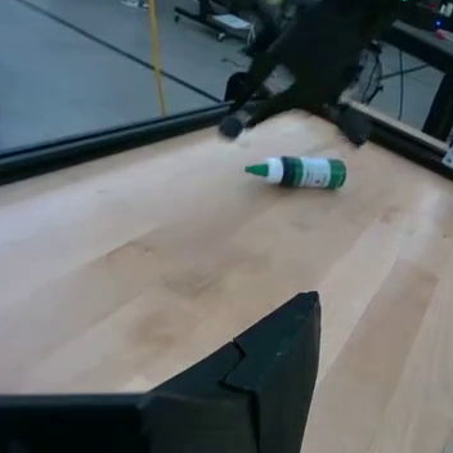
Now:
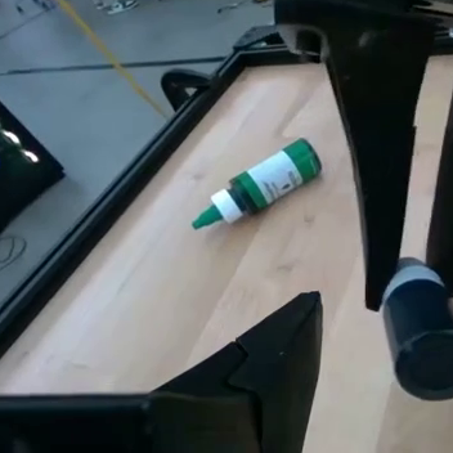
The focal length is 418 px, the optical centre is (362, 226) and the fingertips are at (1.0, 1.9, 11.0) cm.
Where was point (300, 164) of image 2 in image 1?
[334, 173]
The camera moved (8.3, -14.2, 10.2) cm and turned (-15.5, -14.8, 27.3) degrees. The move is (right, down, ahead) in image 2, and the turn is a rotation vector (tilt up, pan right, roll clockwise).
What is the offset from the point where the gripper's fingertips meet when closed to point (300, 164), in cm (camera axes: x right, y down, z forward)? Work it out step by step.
Match in image 1: (334, 173)
Lens distortion: small
Corrected for the turn = (334, 173) rotated by (15.5, 14.8, -27.3) degrees = (390, 48)
Shift in y = 48 - 164 = -116 px
Pixels from centre = 48 - 226 = -178 px
Depth = (focal length * move down - pixels from centre * move ahead) / shift = (418 * (-14.2) - (-178) * 10.2) / (-116) = (-5935.6 - (-1815.6)) / (-116) = -4120 / (-116) = 35.5 cm
Right of the camera = (x - centre x) * depth / focal length = (300 - 362) * 35.5 / 418 = -5.3 cm
Down from the camera = (y - centre y) * depth / focal length = (164 - 226) * 35.5 / 418 = -5.3 cm
Offset = (right, down, depth) - fingertips = (-5.3, -5.3, 35.5) - (1.0, 1.9, 11.0) = (-6.3, -7.2, 24.5) cm
Is that point where the fingertips would close? no
